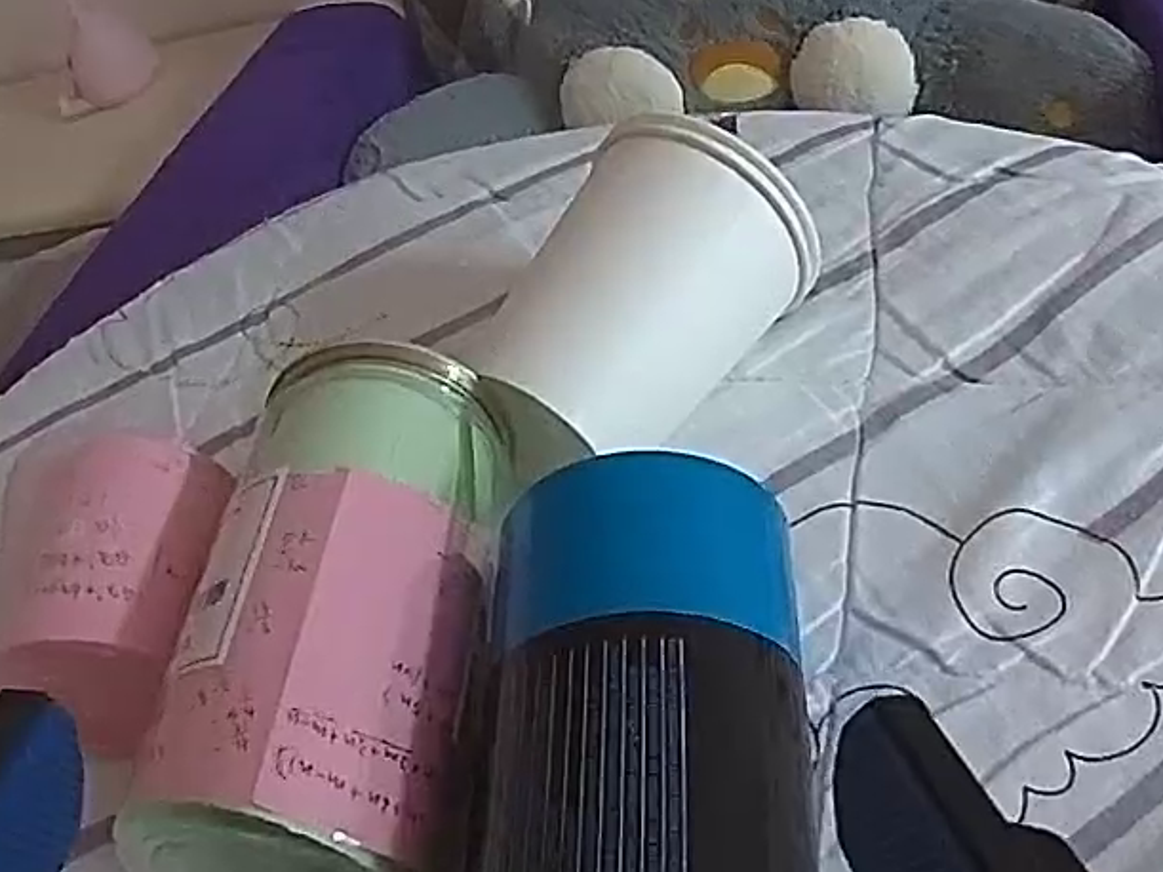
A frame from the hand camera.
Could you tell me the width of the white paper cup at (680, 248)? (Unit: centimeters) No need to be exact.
6 cm

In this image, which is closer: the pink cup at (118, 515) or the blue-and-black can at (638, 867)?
the blue-and-black can

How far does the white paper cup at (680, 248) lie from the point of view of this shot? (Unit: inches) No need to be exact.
12 in

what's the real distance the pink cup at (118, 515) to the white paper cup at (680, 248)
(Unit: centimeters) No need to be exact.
16 cm

